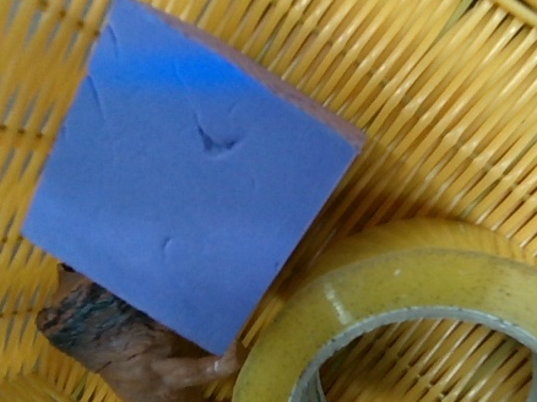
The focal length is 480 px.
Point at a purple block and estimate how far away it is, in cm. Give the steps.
Pixel: (193, 167)
Edges: (72, 107), (293, 247)
Apparent span = sqrt((293 - 72)^2 + (247 - 107)^2) = 262 px
True span: about 5.5 cm
Depth = focal length * true span / apparent span = 480 * 5.5 / 262 = 10.1 cm
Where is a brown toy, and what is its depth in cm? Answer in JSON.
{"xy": [157, 371], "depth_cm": 15.3}
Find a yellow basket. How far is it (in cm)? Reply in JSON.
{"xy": [527, 104], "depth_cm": 13.6}
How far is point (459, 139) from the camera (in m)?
0.14
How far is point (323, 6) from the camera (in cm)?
13.7
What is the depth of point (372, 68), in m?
0.14
